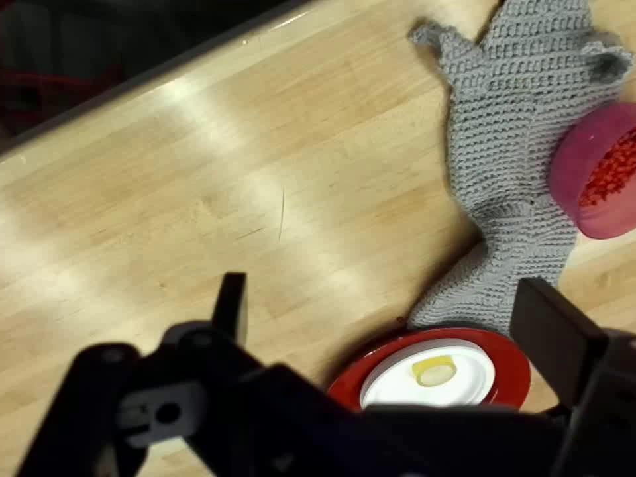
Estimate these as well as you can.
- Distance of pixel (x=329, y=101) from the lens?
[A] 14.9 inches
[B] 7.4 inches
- [A] 14.9 inches
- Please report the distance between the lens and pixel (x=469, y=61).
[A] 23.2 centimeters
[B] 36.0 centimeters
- [B] 36.0 centimeters
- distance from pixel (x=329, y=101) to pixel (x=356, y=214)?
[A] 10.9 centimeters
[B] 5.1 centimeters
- [A] 10.9 centimeters
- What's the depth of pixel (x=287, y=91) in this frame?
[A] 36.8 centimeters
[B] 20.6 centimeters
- [A] 36.8 centimeters
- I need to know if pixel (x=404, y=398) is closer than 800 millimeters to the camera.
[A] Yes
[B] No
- [A] Yes
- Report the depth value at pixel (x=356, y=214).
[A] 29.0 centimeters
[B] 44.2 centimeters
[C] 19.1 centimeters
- [B] 44.2 centimeters
